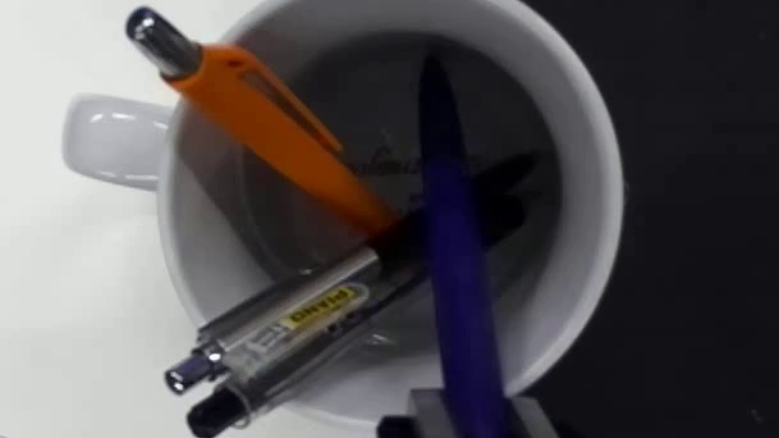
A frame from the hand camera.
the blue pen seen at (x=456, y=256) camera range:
7 inches
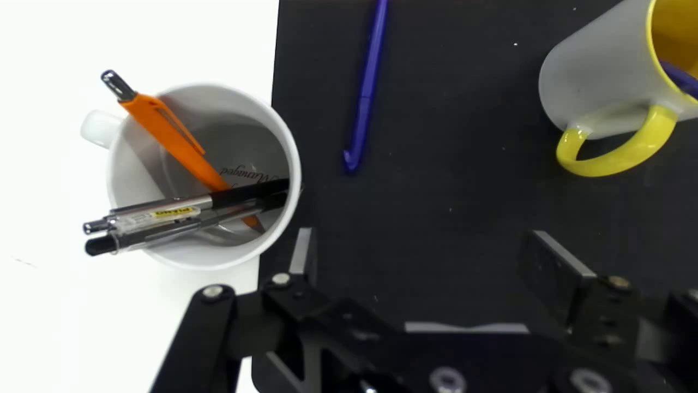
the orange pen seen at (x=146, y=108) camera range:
6 inches
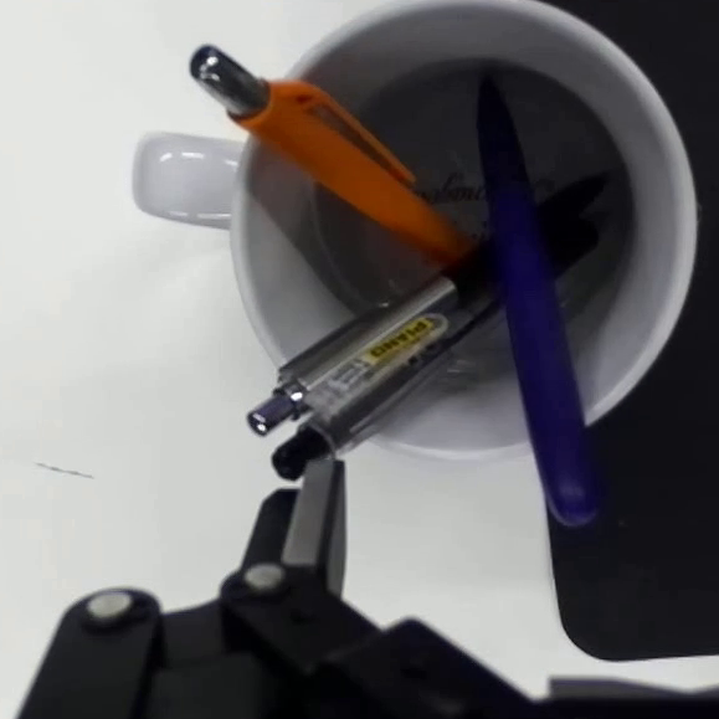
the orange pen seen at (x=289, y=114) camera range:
6 inches
